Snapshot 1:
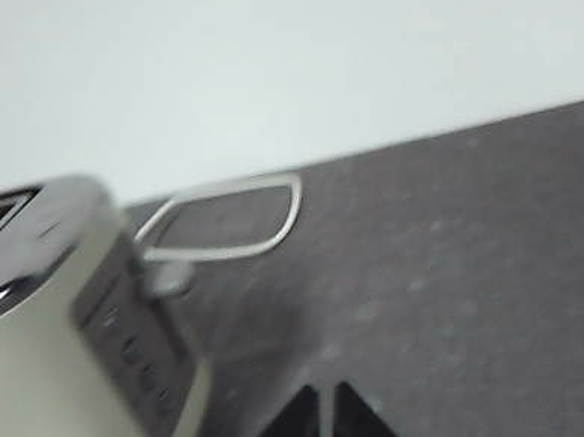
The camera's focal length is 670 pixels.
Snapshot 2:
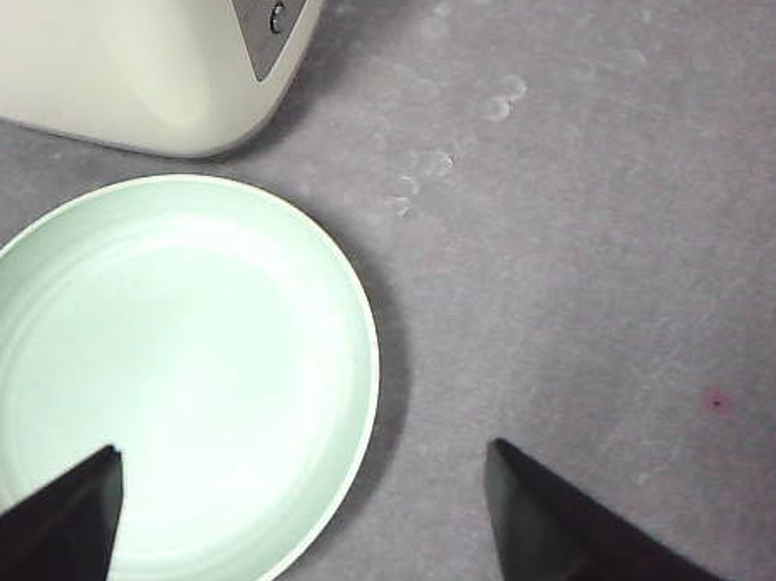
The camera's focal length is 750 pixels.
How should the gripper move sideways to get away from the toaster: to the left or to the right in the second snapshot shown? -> right
